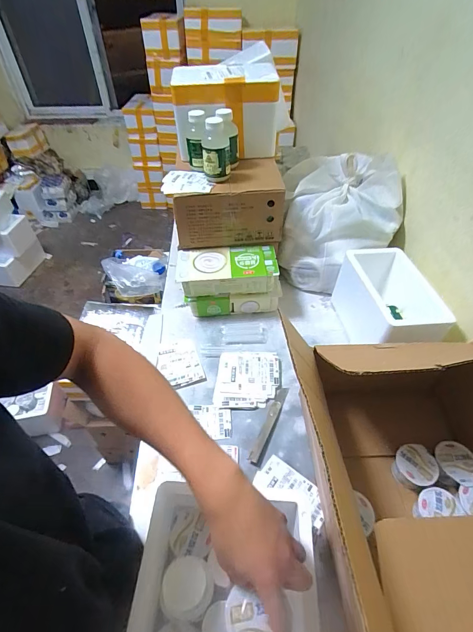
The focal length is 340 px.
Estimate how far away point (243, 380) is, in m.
0.748
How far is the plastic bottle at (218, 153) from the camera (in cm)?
77.2
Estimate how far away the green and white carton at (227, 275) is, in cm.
86.0
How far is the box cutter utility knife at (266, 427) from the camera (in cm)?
68.4
